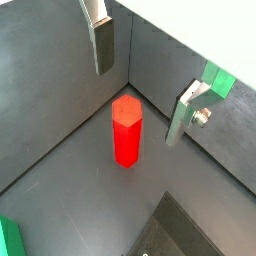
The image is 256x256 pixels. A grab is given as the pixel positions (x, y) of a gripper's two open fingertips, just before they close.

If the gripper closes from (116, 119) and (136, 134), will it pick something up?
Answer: No

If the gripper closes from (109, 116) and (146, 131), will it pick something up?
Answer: Yes

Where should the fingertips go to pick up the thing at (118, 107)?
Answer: [[106, 125], [146, 126]]

